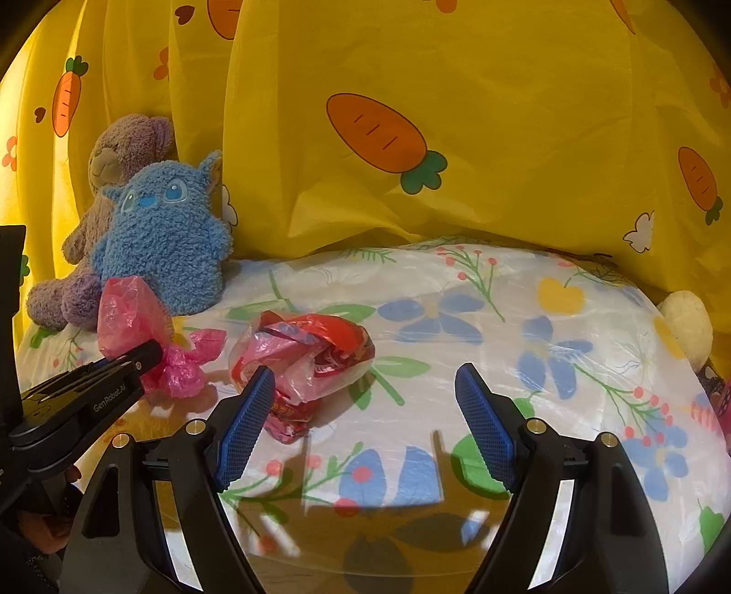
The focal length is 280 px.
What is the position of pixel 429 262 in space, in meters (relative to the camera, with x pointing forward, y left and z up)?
(0.318, -0.076, 0.043)

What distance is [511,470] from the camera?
0.06 metres

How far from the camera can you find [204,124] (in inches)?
10.87

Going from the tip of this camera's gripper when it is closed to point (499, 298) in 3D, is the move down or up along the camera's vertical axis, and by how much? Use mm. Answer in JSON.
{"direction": "up", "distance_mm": 38}

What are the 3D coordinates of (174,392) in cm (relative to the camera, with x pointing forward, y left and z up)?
(16.4, 13.8, -6.8)

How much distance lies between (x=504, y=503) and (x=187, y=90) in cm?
51.8

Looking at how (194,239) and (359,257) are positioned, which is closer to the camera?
(194,239)

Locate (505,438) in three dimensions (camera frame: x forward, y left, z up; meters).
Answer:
(0.069, -0.042, -0.041)

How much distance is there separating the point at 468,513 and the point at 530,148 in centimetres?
32.6

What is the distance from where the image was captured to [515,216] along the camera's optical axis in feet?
0.97

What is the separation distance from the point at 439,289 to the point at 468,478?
7.83 inches

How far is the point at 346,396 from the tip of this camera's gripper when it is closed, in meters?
0.08

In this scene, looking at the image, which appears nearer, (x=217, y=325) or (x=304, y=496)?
(x=304, y=496)

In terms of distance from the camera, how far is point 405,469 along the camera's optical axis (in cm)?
15.4

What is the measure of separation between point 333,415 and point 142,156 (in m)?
0.47

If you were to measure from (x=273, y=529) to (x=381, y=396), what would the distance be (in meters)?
0.12

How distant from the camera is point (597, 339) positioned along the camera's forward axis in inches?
8.48

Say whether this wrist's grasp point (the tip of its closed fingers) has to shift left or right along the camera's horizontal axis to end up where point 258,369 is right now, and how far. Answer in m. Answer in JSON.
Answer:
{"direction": "left", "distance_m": 0.044}

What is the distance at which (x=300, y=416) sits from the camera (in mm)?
168

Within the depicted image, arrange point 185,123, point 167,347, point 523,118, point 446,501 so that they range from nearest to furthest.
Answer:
point 446,501
point 167,347
point 523,118
point 185,123

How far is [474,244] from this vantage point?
33.8cm

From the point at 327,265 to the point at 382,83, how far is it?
0.23 meters

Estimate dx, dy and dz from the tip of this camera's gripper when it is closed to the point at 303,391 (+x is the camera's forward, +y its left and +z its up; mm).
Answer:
(23, 35, -16)

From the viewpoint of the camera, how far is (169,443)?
0.201 feet

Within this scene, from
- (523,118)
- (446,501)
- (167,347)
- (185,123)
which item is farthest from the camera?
(185,123)

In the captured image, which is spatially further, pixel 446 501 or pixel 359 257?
pixel 359 257

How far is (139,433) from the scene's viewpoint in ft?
0.52
